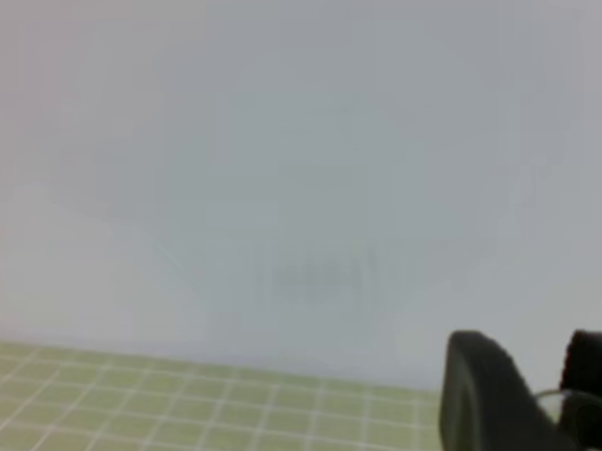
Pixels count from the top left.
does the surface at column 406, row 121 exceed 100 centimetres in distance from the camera No.
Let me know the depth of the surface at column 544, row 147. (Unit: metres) 0.524 metres.
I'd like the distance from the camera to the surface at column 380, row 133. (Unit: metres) 0.536 metres.
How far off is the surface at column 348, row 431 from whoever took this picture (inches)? 21.5 inches.
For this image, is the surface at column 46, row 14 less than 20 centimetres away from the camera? No.
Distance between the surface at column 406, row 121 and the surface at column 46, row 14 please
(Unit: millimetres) 280 millimetres.
